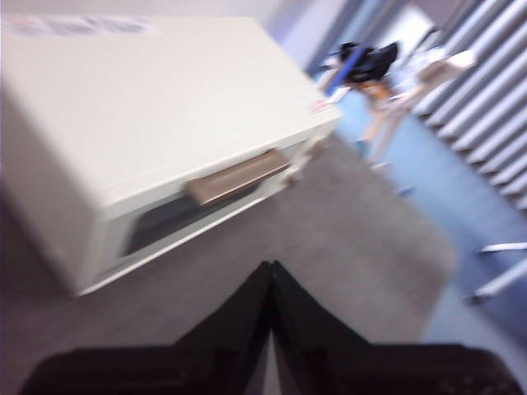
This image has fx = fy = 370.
I'm trying to aim at the oven at pixel [149, 140] — tell me the sideways and up/down shift. (in cm)
left 10.5, up 0.5
What's the approach distance from the fingertips to the oven at pixel [149, 140]? (in cm) Digits only.
21.5
